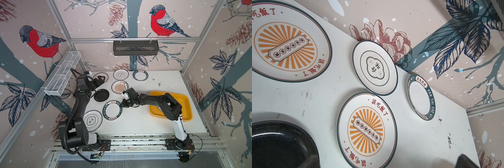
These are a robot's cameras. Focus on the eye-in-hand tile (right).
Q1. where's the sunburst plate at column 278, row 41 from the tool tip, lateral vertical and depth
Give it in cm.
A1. left by 22.1; up by 2.3; forward by 23.9

